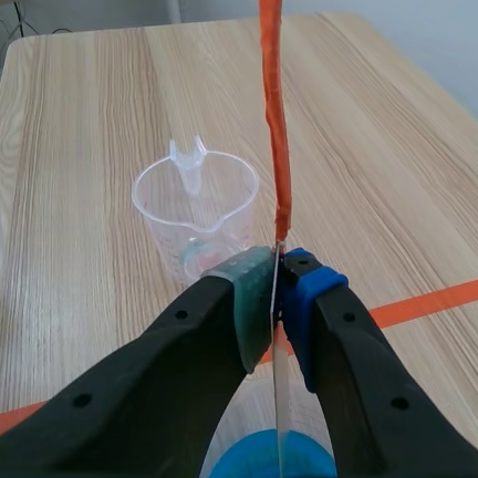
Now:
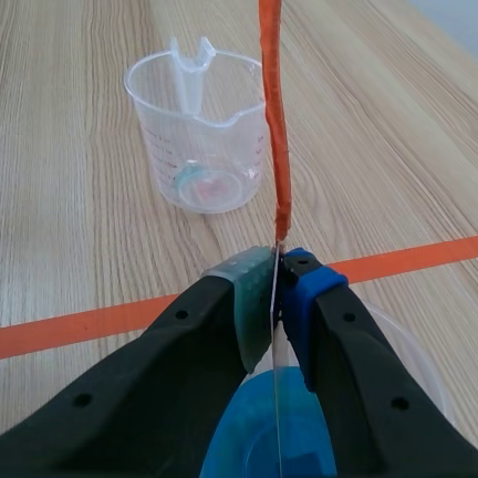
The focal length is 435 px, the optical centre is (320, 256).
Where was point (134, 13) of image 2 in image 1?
[143, 90]
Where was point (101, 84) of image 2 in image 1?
[117, 166]
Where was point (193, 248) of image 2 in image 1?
hidden
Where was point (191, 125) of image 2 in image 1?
[186, 229]
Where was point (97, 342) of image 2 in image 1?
hidden
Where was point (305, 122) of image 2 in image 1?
[294, 187]
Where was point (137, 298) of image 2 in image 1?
hidden
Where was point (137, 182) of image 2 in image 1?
[150, 260]
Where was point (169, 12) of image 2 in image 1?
[174, 85]
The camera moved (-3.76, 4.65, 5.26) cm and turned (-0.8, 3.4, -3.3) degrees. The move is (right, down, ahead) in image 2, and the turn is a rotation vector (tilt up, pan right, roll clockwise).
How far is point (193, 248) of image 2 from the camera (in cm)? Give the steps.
Match in image 1: hidden, so can't triangulate
Estimated depth ≈ 30.0 cm
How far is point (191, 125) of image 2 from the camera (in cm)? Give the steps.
Match in image 1: (186, 229)
Lens distortion: small
Corrected for the turn = (186, 229) rotated by (0.8, -3.4, 3.3) degrees = (159, 214)
Disparity in y = 214 − 125 = 89 px
Pixels from centre = 214 − 256 = -42 px
Depth = (focal length × move down − pixels from centre × move ahead) / disparity = (435 × 4.65 − (-42) × 5.26) / 89 = (2022.75 − (-220.92)) / 89 = 2243.67 / 89 = 25.2 cm
